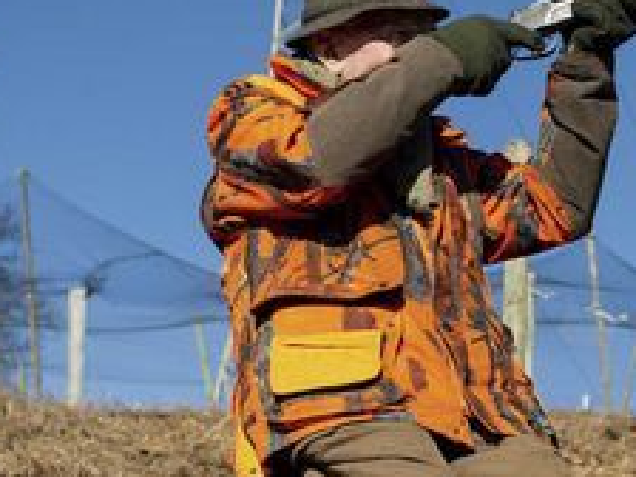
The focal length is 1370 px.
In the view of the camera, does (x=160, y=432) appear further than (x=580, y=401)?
No

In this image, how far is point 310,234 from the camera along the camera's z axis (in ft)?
9.90

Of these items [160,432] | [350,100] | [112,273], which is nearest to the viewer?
[350,100]

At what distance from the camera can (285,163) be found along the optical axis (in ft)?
9.48

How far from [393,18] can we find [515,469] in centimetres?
114

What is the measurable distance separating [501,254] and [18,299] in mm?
11360

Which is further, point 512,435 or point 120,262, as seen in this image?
point 120,262

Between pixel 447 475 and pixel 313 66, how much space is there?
1.05 metres

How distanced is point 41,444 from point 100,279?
295 inches

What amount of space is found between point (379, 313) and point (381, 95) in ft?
1.50

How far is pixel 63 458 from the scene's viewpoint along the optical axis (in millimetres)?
5530

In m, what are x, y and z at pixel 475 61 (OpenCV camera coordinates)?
(0.36, -0.40, 3.12)

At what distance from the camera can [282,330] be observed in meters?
2.88

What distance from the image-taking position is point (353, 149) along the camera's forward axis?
9.34 feet

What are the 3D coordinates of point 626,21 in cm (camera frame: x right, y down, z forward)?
(81, -57, 360)

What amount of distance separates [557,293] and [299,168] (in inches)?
371

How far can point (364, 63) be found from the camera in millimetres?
3283

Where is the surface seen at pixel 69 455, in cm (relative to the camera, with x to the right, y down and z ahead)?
(-101, 89, 567)

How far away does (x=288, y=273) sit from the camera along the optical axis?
2.92 m

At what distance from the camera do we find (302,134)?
115 inches

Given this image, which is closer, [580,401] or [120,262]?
[580,401]

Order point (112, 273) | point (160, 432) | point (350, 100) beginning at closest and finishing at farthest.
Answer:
point (350, 100) → point (160, 432) → point (112, 273)

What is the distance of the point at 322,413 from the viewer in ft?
9.06
